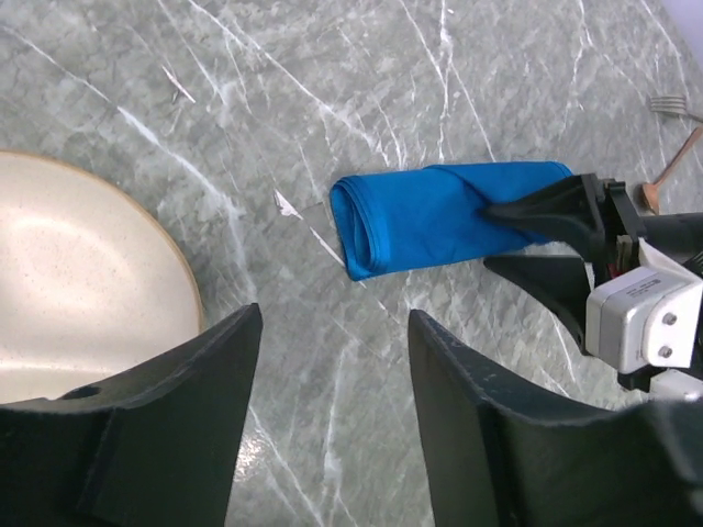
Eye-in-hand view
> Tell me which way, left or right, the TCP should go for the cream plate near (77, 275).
left
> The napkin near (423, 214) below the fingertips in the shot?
no
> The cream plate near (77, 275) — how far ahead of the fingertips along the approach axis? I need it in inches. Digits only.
2.5
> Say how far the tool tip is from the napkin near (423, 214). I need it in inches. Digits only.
7.8
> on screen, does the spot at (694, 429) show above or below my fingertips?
below
